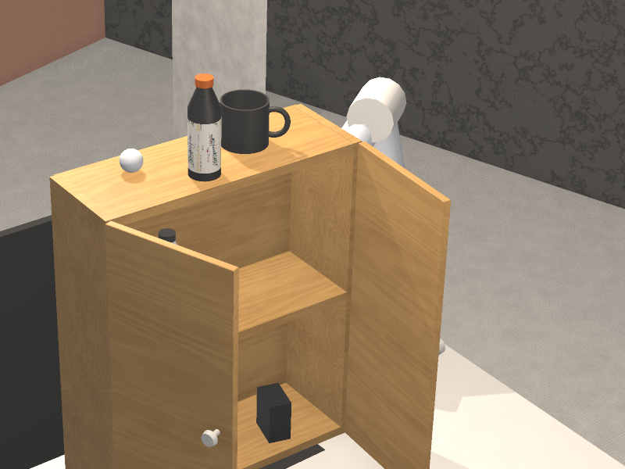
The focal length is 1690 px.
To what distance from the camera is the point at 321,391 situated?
324.1 centimetres

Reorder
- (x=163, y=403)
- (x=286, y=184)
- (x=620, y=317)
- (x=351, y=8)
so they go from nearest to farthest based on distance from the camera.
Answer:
(x=163, y=403) < (x=286, y=184) < (x=620, y=317) < (x=351, y=8)

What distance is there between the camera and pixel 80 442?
2987 millimetres

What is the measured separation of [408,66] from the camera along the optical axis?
239.98 inches

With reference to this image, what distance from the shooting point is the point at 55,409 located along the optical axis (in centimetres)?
358.4

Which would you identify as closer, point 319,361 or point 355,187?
point 355,187

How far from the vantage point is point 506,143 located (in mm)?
5979

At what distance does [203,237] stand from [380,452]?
1.705 ft

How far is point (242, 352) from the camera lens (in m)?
3.232

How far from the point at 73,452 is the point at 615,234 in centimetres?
300.9

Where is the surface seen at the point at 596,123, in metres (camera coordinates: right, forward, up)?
(0.962, 5.729, 0.375)

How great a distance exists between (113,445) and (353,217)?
57.9 centimetres

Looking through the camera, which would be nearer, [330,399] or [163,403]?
[163,403]

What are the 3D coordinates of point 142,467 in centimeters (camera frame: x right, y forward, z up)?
(-28.6, 284.6, -39.1)

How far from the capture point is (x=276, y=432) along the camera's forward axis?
124.48 inches

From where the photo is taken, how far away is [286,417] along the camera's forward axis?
10.344ft

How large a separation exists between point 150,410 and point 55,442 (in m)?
0.908
